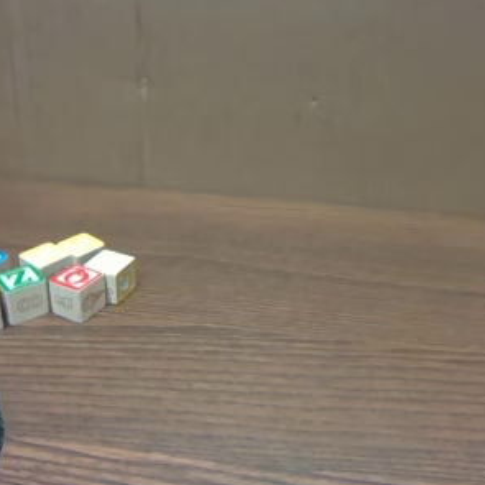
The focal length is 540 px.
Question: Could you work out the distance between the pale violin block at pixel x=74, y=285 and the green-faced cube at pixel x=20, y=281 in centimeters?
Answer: 4.1 centimetres.

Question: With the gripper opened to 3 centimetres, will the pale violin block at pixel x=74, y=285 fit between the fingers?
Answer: No.

